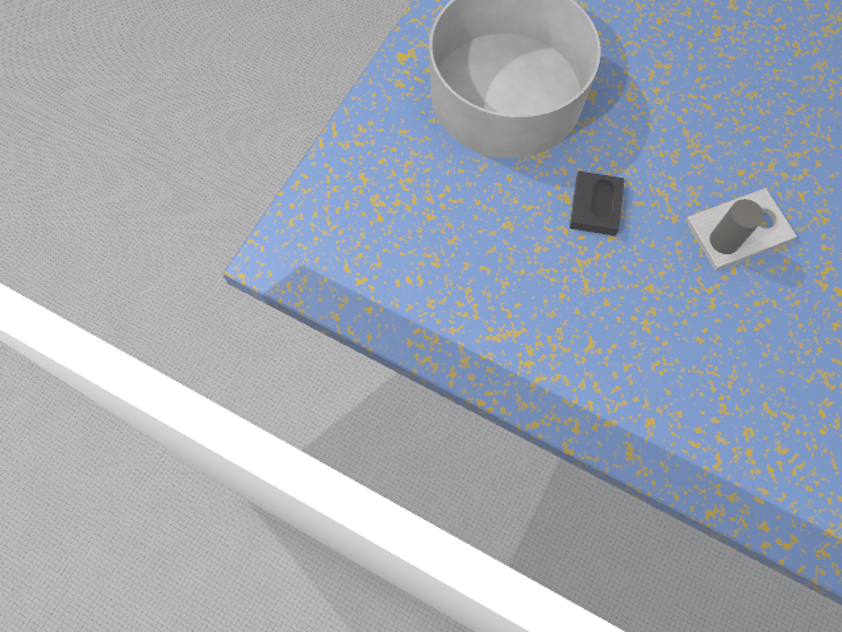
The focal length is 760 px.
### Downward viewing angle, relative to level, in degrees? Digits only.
69

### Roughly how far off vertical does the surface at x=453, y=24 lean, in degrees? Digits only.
2

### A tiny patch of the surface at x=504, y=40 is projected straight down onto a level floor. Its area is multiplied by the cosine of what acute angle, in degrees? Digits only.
2

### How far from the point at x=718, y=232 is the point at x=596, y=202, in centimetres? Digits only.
13

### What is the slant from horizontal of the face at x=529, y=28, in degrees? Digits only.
88

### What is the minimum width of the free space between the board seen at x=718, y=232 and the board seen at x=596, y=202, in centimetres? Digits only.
7

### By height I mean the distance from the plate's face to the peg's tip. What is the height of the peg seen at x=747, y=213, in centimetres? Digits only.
6

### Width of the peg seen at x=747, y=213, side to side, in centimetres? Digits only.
3

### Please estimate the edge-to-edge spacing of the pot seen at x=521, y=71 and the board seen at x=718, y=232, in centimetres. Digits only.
16

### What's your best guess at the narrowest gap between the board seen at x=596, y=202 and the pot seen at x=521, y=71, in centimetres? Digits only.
5

